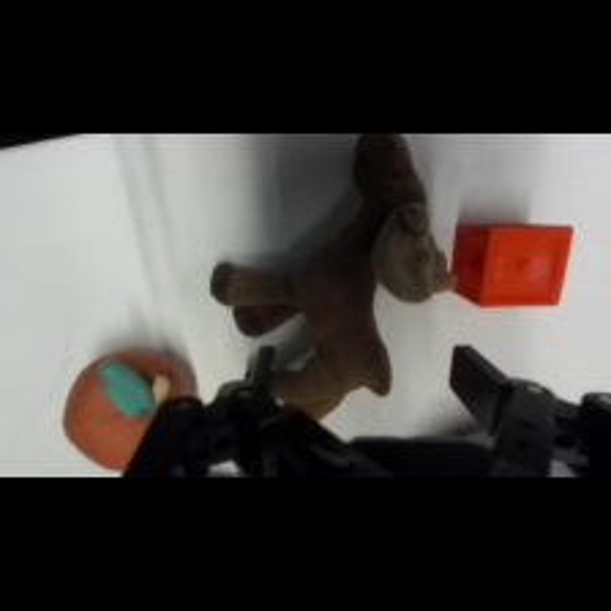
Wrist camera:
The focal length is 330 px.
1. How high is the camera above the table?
The camera is at 27.7cm.
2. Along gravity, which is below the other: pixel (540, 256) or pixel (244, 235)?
Pixel (244, 235) is lower.
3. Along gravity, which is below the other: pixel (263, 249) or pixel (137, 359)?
Pixel (263, 249) is lower.
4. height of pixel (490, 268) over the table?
Its height is 4.5cm.
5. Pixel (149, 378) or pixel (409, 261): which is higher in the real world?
It's pixel (409, 261).
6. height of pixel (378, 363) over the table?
It's 6.5cm up.
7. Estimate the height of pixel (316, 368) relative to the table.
Its height is 5.8cm.
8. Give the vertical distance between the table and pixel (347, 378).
It's 6.5cm up.
